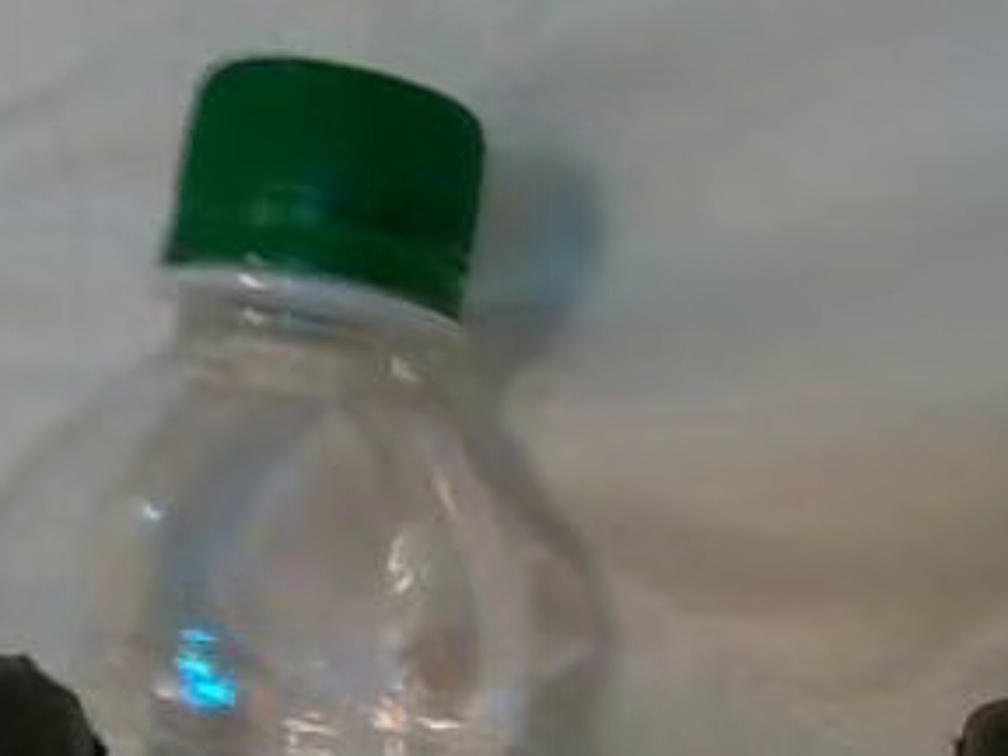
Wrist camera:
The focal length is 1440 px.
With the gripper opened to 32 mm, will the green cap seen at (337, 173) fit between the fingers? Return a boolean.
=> True
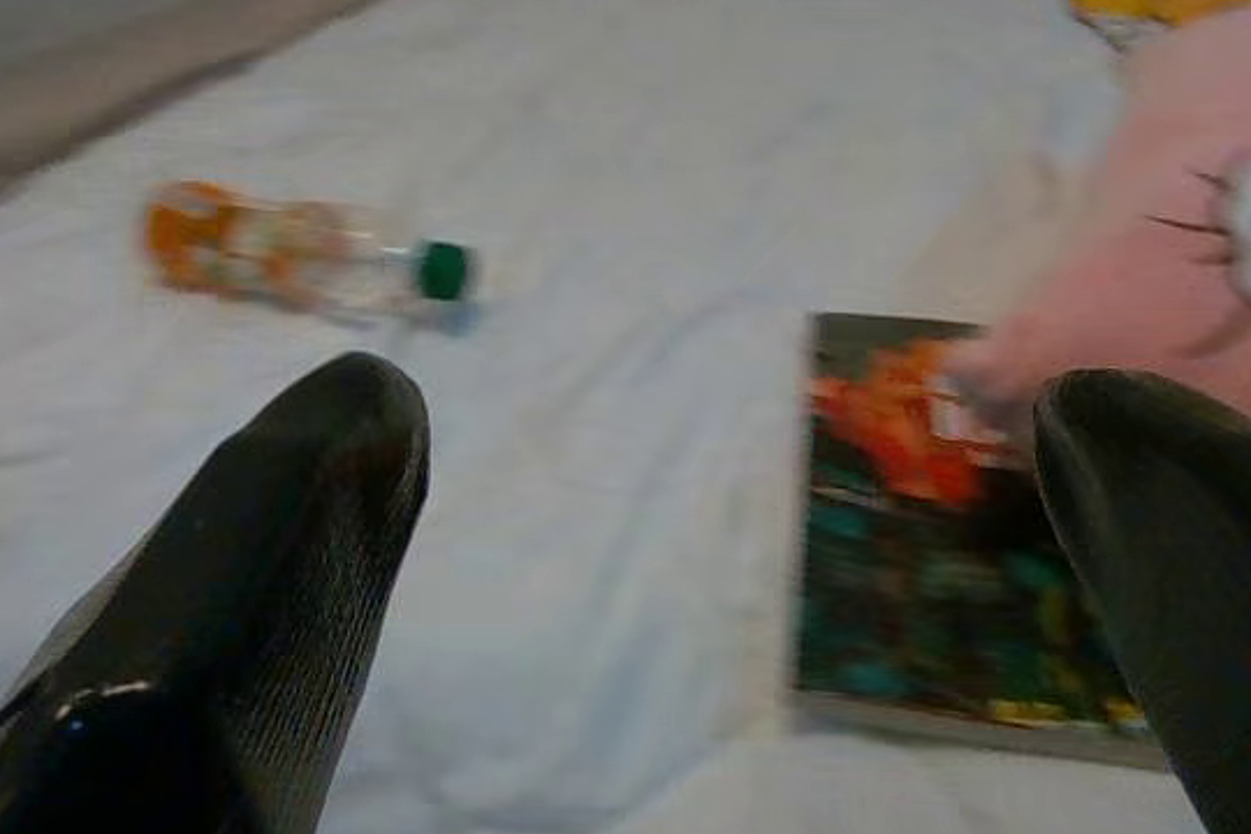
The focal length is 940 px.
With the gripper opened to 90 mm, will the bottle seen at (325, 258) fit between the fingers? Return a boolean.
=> True
